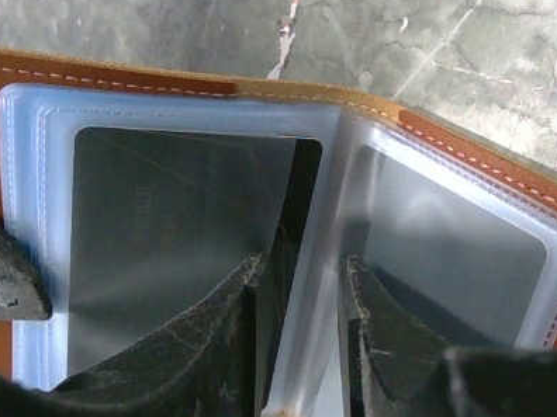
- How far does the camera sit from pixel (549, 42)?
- About 108 millimeters.
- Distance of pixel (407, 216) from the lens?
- The camera is 135 millimeters from pixel (407, 216).
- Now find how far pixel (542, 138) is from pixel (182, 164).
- Looks like 74 millimeters.
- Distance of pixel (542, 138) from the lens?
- It's 112 millimeters away.
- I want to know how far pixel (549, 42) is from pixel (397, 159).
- The distance is about 40 millimeters.
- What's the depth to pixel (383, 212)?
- Close to 140 millimeters.
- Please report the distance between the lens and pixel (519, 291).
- Maybe 114 millimeters.
